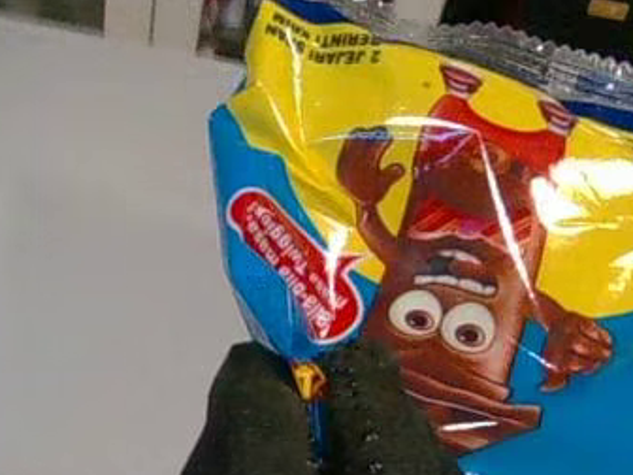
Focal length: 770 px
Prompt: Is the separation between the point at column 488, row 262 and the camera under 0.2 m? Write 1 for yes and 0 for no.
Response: 1

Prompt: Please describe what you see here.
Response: Dark gripper fingers hold a shiny yellow and blue packet, seen upside down, with a brown cartoon character on it, against a pale surface.

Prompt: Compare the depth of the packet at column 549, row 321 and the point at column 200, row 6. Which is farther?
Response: the point at column 200, row 6

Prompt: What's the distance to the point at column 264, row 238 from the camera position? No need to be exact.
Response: 0.11 m

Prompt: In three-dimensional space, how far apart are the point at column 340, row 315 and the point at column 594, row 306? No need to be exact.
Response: 0.04 m

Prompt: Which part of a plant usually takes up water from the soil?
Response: The roots.

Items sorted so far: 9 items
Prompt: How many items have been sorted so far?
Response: So far, 9 items have been sorted.

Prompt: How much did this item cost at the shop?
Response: Can't tell from the photo.

